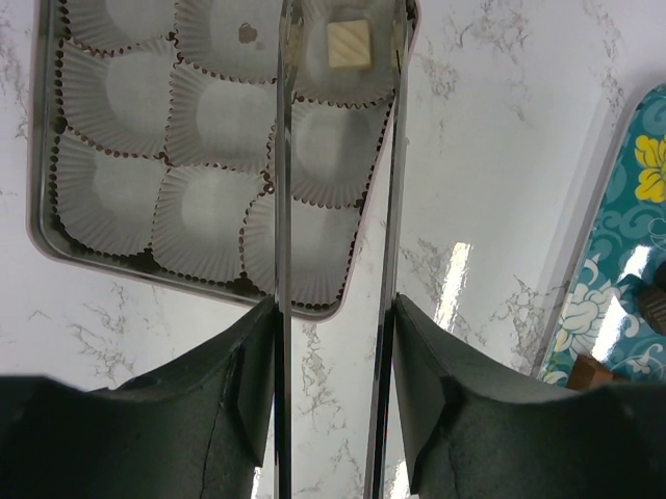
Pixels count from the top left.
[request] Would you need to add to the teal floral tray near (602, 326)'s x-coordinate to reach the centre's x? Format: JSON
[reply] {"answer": "no"}
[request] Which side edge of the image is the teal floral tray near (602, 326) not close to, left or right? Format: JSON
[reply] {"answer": "left"}
